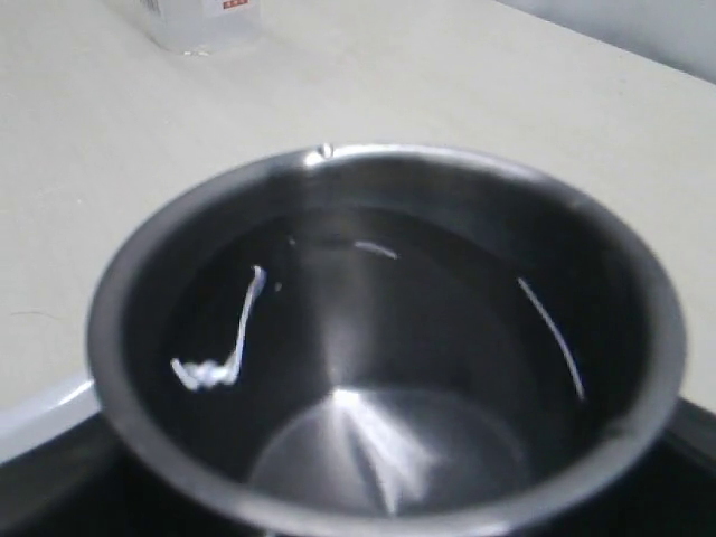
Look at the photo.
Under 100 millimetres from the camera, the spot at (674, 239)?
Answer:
no
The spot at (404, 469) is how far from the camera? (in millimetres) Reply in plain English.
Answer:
From the viewpoint of this photo, the spot at (404, 469) is 115 millimetres away.
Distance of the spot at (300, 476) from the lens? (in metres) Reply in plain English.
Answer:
The camera is separated from the spot at (300, 476) by 0.115 metres.
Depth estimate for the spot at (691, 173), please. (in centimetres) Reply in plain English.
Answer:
In this image, the depth of the spot at (691, 173) is roughly 27.1 centimetres.
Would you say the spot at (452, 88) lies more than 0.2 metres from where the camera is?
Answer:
yes
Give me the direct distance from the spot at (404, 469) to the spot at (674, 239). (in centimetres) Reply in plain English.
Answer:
Between the spot at (404, 469) and the spot at (674, 239), the distance is 17.2 centimetres.
